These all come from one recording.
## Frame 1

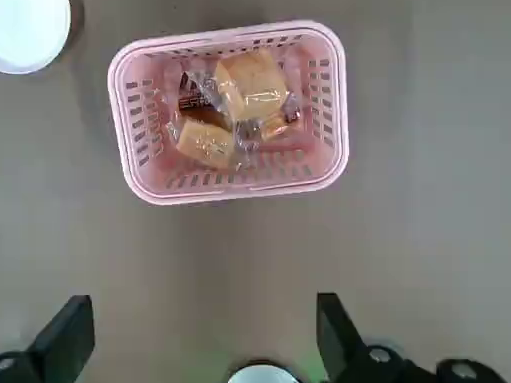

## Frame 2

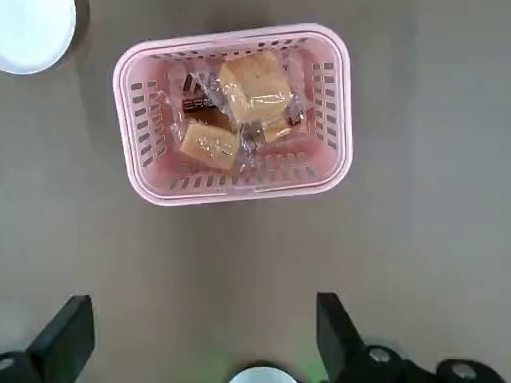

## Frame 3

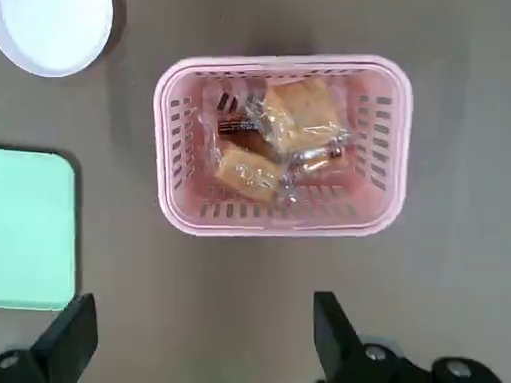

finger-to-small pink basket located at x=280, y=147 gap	31 centimetres
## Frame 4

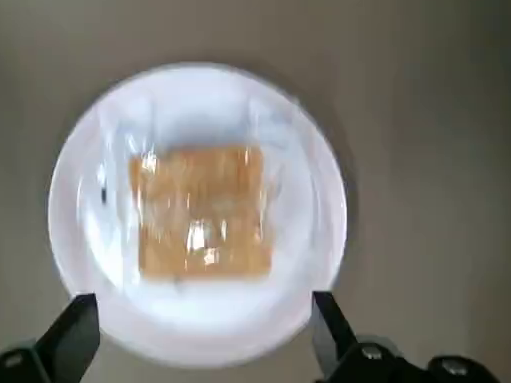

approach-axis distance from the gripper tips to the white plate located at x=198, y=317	9 centimetres
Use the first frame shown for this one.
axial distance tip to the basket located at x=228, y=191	32 centimetres
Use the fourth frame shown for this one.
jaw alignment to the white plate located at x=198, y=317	1 centimetre left, 6 centimetres down
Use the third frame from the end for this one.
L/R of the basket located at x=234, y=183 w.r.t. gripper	right
